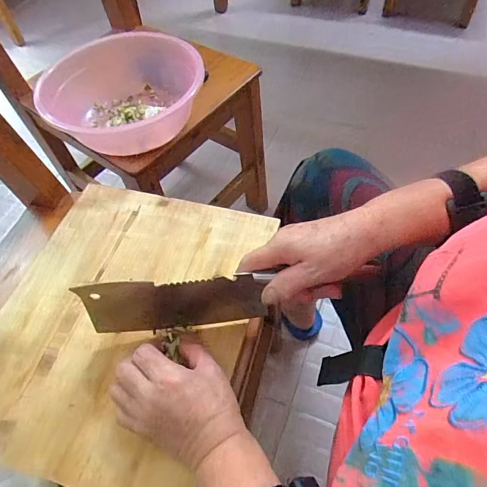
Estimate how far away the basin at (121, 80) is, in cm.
64.8
